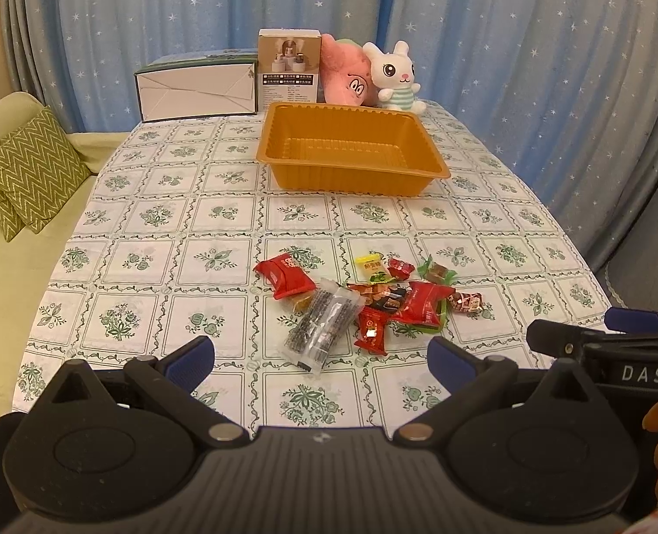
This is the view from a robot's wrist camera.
Question: Estimate the true distance between pixel (177, 108) and the white rabbit plush located at (395, 78).
Answer: Approx. 47.6 centimeters.

Question: Estimate the true distance between the small product carton located at (289, 65) and the empty orange tray located at (352, 148).
Answer: Approx. 24.5 centimeters.

Question: Estimate the true distance between the white box located at (197, 91) and the pink plush located at (345, 76).
Answer: Approx. 32.2 centimeters.

Question: Estimate the true distance between pixel (528, 155) and pixel (434, 127).
Answer: Approx. 52.2 centimeters.

Question: Estimate the true distance between pixel (540, 242) and pixel (357, 63).
Answer: Approx. 52.4 centimeters.

